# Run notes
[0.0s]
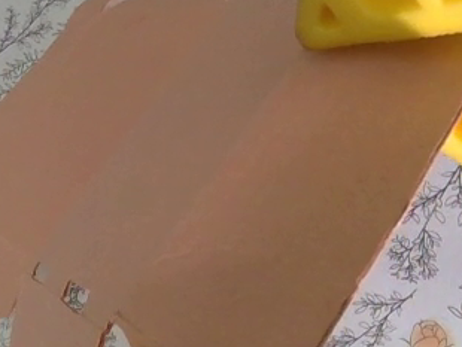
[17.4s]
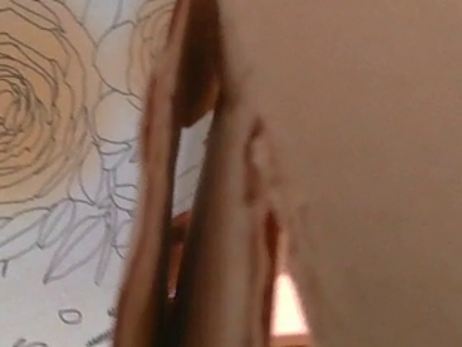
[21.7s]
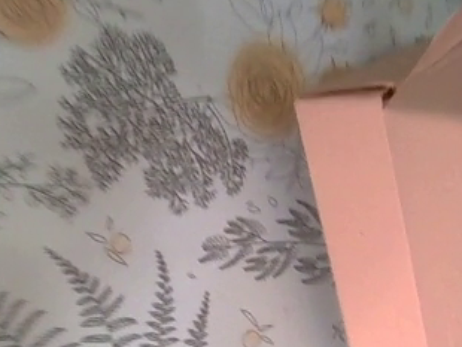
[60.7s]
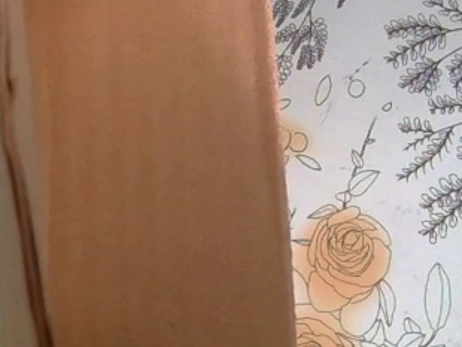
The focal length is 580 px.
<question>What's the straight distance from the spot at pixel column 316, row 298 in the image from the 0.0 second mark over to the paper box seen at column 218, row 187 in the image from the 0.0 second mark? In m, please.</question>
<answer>0.029 meters</answer>
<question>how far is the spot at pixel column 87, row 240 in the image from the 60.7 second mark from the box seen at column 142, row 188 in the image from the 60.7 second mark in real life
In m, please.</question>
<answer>0.010 meters</answer>
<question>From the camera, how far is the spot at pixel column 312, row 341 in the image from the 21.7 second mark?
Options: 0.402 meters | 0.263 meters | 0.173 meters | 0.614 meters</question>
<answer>0.263 meters</answer>
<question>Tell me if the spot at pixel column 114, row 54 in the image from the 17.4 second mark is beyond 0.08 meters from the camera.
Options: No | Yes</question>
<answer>Yes</answer>
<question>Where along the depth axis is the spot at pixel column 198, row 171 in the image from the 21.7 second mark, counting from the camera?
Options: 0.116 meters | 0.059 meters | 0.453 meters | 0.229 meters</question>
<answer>0.229 meters</answer>
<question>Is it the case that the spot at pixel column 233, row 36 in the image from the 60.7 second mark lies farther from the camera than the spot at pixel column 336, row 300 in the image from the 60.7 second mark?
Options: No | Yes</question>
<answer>No</answer>
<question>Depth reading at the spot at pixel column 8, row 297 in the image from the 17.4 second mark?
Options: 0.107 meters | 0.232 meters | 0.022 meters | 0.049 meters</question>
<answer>0.107 meters</answer>
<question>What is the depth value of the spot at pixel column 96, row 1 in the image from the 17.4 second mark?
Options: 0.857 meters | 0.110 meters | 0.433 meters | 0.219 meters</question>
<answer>0.110 meters</answer>
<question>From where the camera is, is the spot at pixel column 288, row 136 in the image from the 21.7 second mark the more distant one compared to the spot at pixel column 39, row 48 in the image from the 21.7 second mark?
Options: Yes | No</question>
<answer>Yes</answer>
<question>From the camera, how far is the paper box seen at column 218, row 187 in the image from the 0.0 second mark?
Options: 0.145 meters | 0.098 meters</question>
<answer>0.098 meters</answer>
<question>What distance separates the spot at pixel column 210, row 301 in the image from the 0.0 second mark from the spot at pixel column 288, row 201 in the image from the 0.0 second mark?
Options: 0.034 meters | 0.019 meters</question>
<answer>0.019 meters</answer>
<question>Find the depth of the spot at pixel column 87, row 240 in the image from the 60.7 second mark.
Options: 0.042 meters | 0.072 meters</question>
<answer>0.072 meters</answer>
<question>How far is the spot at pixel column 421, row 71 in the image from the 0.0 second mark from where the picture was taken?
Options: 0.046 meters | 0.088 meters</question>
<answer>0.088 meters</answer>
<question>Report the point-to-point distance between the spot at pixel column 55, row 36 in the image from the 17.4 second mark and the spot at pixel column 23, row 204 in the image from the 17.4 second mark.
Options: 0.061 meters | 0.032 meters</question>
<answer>0.032 meters</answer>
